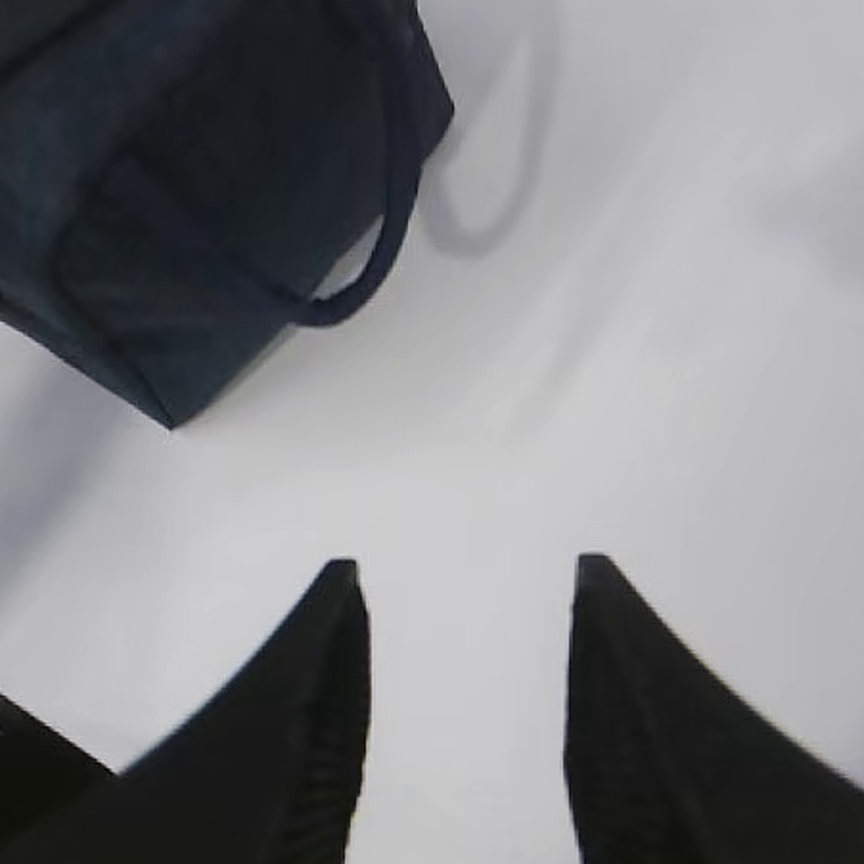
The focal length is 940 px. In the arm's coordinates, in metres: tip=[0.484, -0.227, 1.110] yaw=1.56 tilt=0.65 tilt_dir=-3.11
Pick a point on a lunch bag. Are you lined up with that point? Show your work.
Lunch bag: at (142, 173)
Where the gripper would land if lowered straight down: (473, 634)
Offset right in the picture ≈ -0.114 m
Offset up in the picture ≈ 0.159 m
Picture right, in the arm's axes = (cos(yaw), sin(yaw)) = (cos(1.56), sin(1.56)) = (0.011, 1.000)
Picture up, in the arm's axes = (-sin(yaw), cos(yaw)) = (-1.000, 0.011)
Move = offset right × picture right + offset up × picture up = -0.114 × (0.011, 1.000) + 0.159 × (-1.000, 0.011) = (-0.160, -0.112) m
Target = tip + move = (0.484, -0.227) + (-0.160, -0.112) = (0.324, -0.339) m
Length of the move = √((-0.160)² + (-0.112)²) = 0.195 m
Lined up (within 0.02 m)? 0.195 ≥ 0.02, so no
